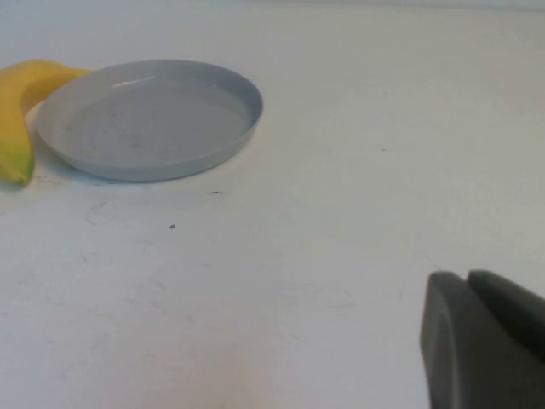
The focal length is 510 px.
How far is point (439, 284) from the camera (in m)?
0.111
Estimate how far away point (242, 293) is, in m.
0.302
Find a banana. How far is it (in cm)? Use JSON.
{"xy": [21, 111], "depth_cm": 40.5}
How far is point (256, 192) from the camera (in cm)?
38.0
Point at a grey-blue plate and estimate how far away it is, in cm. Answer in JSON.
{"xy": [149, 119], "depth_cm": 45.0}
